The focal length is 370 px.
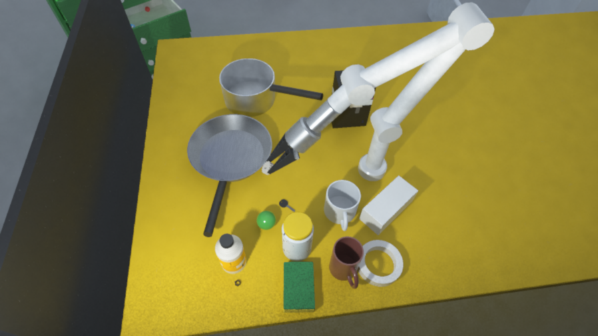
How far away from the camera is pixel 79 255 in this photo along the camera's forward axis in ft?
2.692

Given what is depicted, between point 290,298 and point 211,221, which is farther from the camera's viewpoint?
point 211,221

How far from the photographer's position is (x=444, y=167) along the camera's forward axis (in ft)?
3.543

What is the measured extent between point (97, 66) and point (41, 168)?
1.375 feet

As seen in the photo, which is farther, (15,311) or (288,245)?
(288,245)

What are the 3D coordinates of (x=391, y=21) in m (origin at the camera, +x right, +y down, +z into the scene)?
(0.637, -1.009, 2.541)

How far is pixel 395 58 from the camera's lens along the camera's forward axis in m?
0.750

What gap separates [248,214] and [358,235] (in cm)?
29.3

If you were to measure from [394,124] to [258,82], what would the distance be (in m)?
0.567

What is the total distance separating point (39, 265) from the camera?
67.7 centimetres

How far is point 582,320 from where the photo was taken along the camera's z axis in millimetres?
1450

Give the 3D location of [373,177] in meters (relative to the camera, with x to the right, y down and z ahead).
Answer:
(0.208, 0.027, 1.029)

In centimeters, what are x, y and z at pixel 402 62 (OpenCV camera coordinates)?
(20.8, -21.4, 74.5)

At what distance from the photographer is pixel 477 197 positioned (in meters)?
1.024

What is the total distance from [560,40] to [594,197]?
0.728m

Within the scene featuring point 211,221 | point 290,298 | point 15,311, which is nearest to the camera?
point 15,311

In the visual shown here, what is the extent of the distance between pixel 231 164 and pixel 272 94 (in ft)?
0.883

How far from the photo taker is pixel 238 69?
1.214 m

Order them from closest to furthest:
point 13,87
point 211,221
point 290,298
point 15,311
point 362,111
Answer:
1. point 15,311
2. point 290,298
3. point 211,221
4. point 362,111
5. point 13,87

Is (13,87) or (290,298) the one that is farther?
(13,87)

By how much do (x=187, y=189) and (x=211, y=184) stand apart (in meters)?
0.064

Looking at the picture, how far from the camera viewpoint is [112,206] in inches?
40.24

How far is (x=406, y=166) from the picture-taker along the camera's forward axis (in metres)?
1.080
